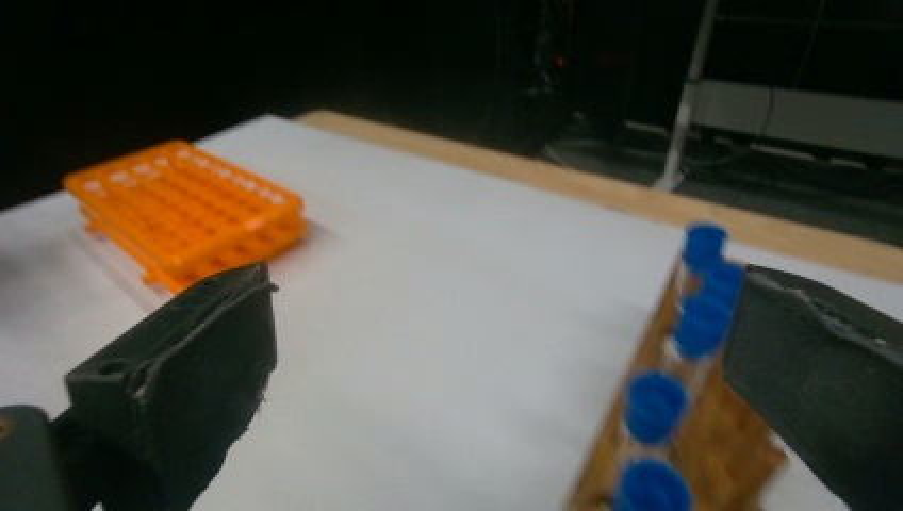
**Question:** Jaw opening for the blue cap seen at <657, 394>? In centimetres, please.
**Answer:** 1.6cm.

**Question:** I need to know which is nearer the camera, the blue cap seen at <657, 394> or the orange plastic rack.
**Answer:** The blue cap.

